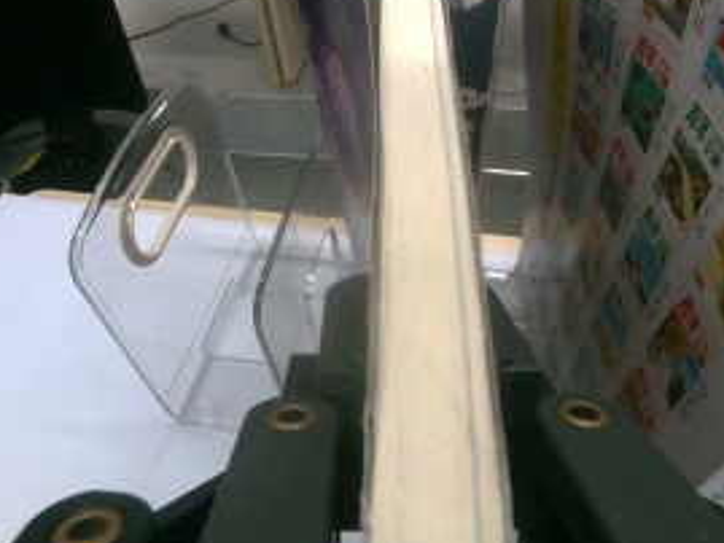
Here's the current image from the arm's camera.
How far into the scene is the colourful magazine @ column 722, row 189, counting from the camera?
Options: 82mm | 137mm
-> 137mm
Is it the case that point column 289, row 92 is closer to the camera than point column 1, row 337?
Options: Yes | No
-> No
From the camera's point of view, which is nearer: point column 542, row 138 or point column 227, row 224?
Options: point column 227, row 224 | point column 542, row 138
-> point column 542, row 138
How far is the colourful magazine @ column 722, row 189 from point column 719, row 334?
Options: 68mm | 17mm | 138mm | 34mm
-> 34mm
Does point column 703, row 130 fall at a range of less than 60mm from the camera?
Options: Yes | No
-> No
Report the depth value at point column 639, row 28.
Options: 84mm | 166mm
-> 166mm
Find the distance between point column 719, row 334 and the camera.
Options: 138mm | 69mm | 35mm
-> 138mm
